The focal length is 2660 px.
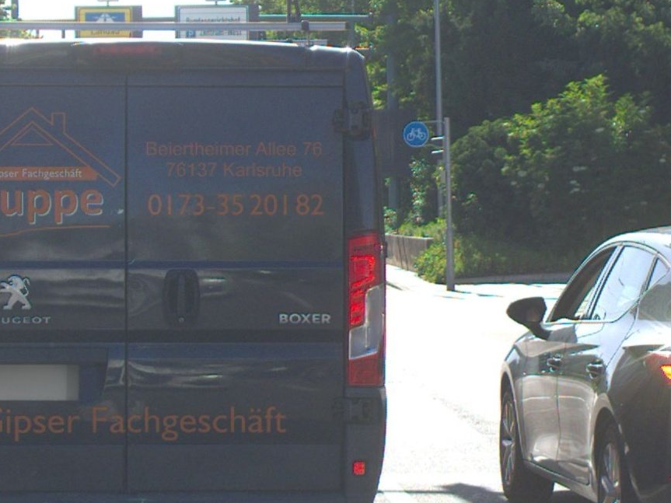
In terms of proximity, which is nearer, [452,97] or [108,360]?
[108,360]

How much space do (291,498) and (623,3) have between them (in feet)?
171

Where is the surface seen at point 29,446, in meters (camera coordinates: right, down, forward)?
(-1.17, 0.74, 10.15)

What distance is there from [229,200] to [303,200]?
0.93ft

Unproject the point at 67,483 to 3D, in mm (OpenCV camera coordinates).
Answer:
(-1026, 883, 10169)

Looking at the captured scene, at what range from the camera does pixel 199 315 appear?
402 inches

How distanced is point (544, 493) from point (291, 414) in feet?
12.0

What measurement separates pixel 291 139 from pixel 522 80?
54.4m

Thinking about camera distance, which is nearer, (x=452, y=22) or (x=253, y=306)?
(x=253, y=306)

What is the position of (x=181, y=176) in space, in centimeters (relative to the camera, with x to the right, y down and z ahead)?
(-59, -29, 1018)

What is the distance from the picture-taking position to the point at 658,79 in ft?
212

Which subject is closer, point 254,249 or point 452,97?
point 254,249

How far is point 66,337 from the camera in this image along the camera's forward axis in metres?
10.1

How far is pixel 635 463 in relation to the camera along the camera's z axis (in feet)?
36.2

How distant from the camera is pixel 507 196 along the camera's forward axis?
2329 inches

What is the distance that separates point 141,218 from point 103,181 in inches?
7.9

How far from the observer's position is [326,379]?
33.6ft

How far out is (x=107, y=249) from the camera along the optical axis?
10.2 m

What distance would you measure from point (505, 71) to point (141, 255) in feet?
180

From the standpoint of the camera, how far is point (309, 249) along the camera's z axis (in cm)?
1023

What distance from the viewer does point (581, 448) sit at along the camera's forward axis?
40.7ft
